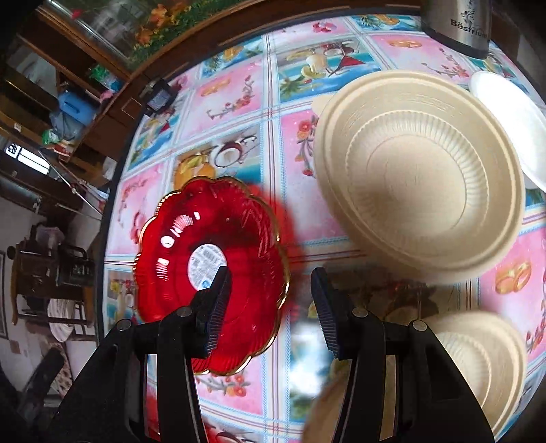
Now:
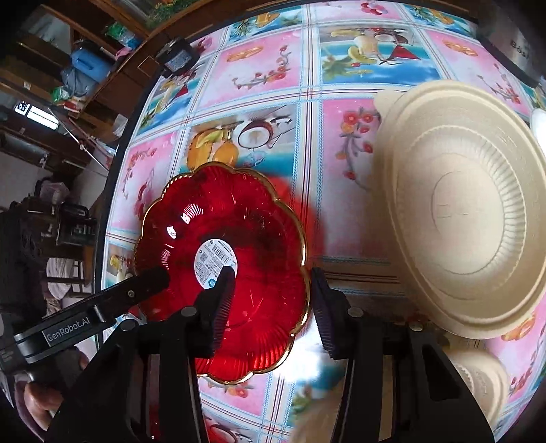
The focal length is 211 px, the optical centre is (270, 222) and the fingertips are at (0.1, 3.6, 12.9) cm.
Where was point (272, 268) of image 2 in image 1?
[257, 261]
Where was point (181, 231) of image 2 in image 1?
[173, 243]
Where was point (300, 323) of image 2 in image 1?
[281, 302]
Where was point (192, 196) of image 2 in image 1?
[182, 210]
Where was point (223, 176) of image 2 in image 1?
[206, 187]
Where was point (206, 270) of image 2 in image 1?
[200, 273]
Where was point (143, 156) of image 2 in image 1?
[134, 188]
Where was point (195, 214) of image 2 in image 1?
[185, 225]
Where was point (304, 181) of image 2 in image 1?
[271, 184]
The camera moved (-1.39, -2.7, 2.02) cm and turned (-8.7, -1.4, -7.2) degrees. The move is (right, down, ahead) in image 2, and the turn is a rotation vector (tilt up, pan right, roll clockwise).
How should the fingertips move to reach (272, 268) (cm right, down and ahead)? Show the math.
Match in image 1: (257, 261)
Lens distortion: small
Corrected for the turn = (257, 261) rotated by (8.7, 1.4, 7.2) degrees = (260, 227)
Shift in y = 227 - 268 = -41 px
Pixels from centre = 227 - 222 = 5 px
Depth = (focal length × move down - pixels from centre × move ahead) / shift = (211 × (-2.7) - 5 × 2.02) / (-41) = (-569.7 - 10.1) / (-41) = -579.8 / (-41) = 14.1 cm
Right of the camera = (x - centre x) × depth / focal length = (272 - 270) × 14.1 / 211 = 0.1 cm
Down from the camera = (y - centre y) × depth / focal length = (268 - 222) × 14.1 / 211 = 3.1 cm
Offset = (right, down, depth) - fingertips = (0.1, 3.1, 14.1) - (0.1, 3.6, 12.9) = (0.0, -0.5, 1.2) cm
Between the fingers? maybe
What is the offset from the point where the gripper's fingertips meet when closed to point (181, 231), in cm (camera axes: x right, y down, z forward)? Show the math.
Match in image 1: (173, 243)
Lens distortion: small
Corrected for the turn = (173, 243) rotated by (8.7, 1.4, 7.2) degrees = (179, 199)
Shift in y = 199 - 231 = -32 px
Pixels from centre = 199 - 222 = -23 px
Depth = (focal length × move down - pixels from centre × move ahead) / shift = (211 × (-2.7) - (-23) × 2.02) / (-32) = (-569.7 - (-46.46)) / (-32) = -523.24 / (-32) = 16.4 cm
Right of the camera ≈ -7.4 cm
Down from the camera ≈ 0.7 cm
Offset = (right, down, depth) - fingertips = (-7.4, 0.7, 16.4) - (0.1, 3.6, 12.9) = (-7.5, -2.9, 3.5) cm
Between the fingers? no
